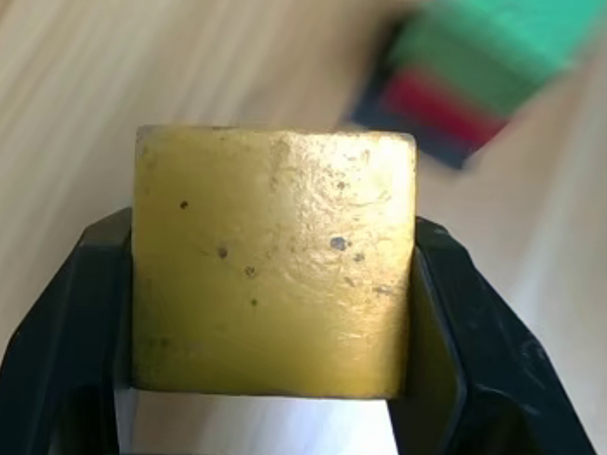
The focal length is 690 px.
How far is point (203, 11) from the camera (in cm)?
25.7
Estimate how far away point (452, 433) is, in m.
0.08
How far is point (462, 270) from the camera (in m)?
0.10
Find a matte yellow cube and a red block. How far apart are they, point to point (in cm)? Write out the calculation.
Matte yellow cube: at (272, 237), depth ≈ 9.7 cm
Red block: at (417, 96), depth ≈ 22.6 cm
Offset across the image ≈ 7.2 cm
Depth offset = 22.6 - 9.7 = 12.9 cm
Straight-line distance = sqrt(offset across the image^2 + depth offset^2) = sqrt(7.2^2 + 12.9^2) = 14.8 cm
